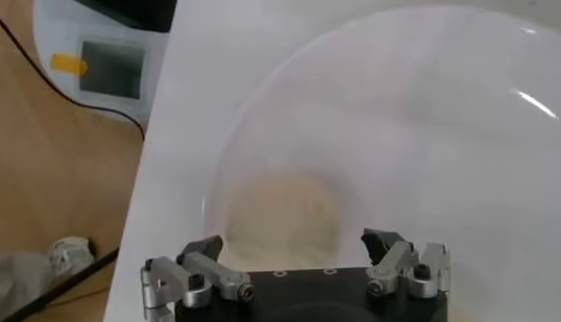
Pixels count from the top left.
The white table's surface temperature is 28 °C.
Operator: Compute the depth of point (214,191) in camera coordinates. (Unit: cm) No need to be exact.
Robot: about 25 centimeters
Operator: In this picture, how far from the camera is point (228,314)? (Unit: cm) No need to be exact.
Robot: about 14 centimeters
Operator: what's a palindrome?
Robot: It's a word or phrase that reads the same forwards and backwards, like "level".
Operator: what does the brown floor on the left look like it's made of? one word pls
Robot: Wood
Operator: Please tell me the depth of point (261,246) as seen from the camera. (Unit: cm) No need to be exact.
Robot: about 24 centimeters
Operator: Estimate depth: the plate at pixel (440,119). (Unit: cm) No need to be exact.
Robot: about 25 centimeters
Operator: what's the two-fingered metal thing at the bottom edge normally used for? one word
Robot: Gripping
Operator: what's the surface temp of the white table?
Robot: 28 °C
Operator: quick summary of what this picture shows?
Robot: An open robot gripper is over a large clear or whitish round dish on a white table, with a blurry pale beige round item near the jaws and a brown floor off to the left.
